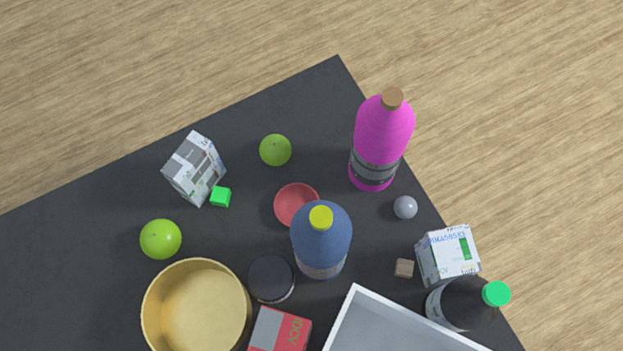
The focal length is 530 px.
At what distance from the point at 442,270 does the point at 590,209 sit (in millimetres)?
1195

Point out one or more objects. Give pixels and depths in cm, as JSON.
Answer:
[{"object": "bowl", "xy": [293, 200], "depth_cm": 99.2}, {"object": "bottle", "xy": [380, 139], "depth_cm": 77.1}, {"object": "box", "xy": [280, 336], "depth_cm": 73.6}]

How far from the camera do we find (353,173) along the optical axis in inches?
38.01

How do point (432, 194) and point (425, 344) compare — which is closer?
point (425, 344)

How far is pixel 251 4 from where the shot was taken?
204.9cm

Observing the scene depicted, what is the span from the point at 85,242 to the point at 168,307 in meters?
0.20

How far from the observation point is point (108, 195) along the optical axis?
1.00 m

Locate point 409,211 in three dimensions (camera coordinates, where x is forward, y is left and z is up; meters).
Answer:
(0.947, -0.176, -0.064)

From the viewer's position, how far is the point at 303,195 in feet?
3.25

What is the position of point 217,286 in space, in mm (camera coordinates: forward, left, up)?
(944, 169, -199)

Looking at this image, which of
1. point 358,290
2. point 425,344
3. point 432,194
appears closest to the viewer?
point 358,290

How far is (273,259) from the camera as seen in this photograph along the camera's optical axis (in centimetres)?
92.7

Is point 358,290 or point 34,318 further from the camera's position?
point 34,318

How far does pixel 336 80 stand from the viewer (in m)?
1.08

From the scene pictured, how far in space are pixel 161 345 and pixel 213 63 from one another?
1.31 m

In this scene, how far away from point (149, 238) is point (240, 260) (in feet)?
0.55

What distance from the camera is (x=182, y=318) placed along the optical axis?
0.93 metres

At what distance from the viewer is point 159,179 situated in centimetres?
101.3
